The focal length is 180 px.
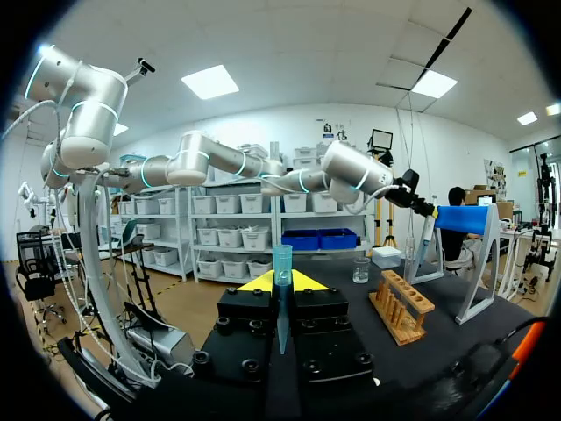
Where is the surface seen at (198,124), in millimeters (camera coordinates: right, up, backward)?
(-1546, 1439, -2867)

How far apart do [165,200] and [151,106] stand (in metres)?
1.583

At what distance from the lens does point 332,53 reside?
4.841 feet

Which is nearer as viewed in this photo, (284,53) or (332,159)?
(332,159)

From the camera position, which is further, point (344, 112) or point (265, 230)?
point (344, 112)

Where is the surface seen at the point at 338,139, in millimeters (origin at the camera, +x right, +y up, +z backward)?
(808, 973, -2540)

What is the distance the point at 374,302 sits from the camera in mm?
418

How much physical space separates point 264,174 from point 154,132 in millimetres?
3774

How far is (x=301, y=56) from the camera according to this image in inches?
61.59

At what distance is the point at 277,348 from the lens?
0.290m

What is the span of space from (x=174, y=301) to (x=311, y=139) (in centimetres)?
281.2

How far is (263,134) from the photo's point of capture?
269.2 centimetres

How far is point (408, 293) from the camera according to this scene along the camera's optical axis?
0.306m

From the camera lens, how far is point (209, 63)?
153.9 centimetres

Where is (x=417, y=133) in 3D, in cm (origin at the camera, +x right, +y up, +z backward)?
(225.0, 119.5, -235.0)

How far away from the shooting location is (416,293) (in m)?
0.292

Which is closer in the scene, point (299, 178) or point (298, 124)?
point (299, 178)

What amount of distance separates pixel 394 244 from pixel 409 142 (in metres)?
1.683

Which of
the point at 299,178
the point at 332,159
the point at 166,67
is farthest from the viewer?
the point at 166,67

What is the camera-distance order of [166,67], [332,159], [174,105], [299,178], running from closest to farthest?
[332,159]
[299,178]
[166,67]
[174,105]

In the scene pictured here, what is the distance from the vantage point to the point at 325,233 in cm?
241.7

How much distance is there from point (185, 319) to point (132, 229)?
972 mm

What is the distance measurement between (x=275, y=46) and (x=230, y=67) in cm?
61.6
